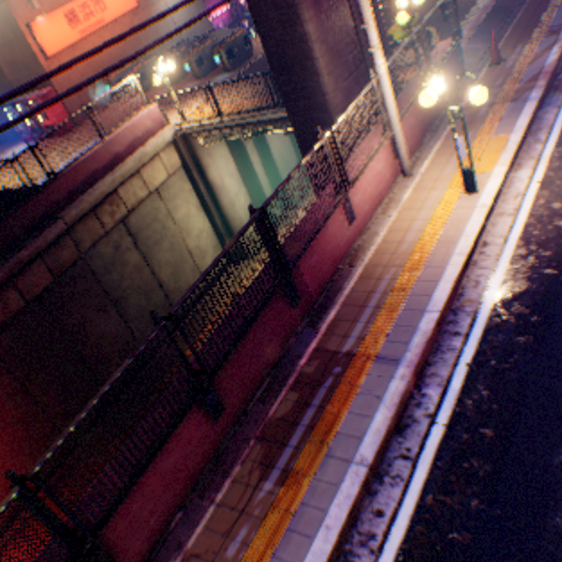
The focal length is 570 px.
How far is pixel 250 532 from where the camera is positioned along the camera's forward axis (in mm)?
6659

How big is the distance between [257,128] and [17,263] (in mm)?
9046

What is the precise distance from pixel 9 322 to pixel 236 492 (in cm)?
1171

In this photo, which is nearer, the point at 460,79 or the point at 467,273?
the point at 467,273

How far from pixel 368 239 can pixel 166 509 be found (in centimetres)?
597

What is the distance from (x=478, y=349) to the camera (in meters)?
8.02

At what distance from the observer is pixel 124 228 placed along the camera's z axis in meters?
19.5

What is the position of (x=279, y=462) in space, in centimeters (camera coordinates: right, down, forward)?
(-4, 234, 734)

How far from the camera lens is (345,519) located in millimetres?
6421

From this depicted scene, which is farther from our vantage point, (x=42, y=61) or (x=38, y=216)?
(x=42, y=61)

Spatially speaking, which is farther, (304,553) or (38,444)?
(38,444)

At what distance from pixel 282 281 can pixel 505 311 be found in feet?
10.6

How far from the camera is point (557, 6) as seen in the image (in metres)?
17.0

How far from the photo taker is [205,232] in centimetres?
2287

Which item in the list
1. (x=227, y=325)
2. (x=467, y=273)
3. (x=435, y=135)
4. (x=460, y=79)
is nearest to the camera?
(x=227, y=325)

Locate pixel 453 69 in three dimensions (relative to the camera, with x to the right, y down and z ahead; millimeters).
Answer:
(4215, -5224, 14593)

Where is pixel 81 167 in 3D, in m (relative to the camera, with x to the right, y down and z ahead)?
(-6.46, -3.62, 18.23)

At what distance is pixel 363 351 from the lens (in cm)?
843

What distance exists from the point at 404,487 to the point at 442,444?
0.73 m

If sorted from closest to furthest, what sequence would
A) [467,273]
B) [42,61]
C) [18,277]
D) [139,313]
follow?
[467,273], [18,277], [139,313], [42,61]

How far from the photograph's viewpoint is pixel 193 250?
22.3m

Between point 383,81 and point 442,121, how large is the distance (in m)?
3.23

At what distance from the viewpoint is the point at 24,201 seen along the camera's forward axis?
17.0 m
